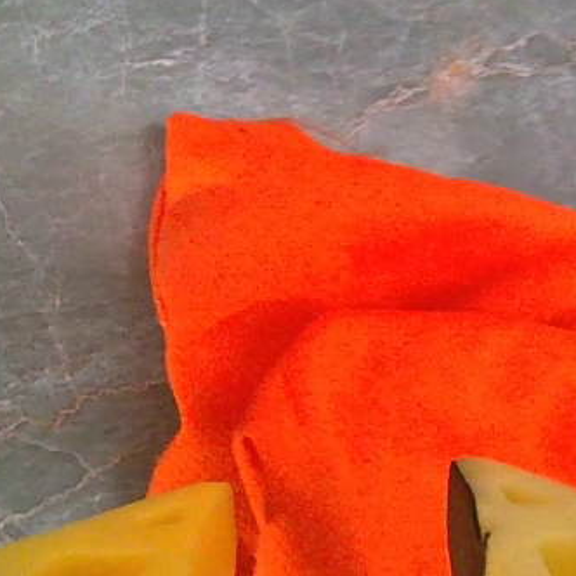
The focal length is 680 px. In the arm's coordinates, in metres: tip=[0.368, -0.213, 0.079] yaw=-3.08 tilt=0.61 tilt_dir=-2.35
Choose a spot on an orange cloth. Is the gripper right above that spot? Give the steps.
Orange cloth: pixel (377, 321)
Going straight down, the gripper lands at: (284, 450)
Offset right in the image ≈ 0.022 m
Offset up in the image ≈ 0.019 m
Image right, in the arm's axes = (cos(yaw), sin(yaw)) = (cos(-3.08), sin(-3.08)) = (-0.998, -0.062)
Image up, in the arm's axes = (-sin(yaw), cos(yaw)) = (0.062, -0.998)
Move = offset right × image right + offset up × image up = 0.022 × (-0.998, -0.062) + 0.019 × (0.062, -0.998) = (-0.021, -0.020) m
Goal = tip + move = (0.368, -0.213) + (-0.021, -0.020) = (0.347, -0.233) m
Length of the move = √((-0.021)² + (-0.020)²) = 0.029 m
Lined up (within 0.02 m)? 0.029 ≥ 0.02, so no
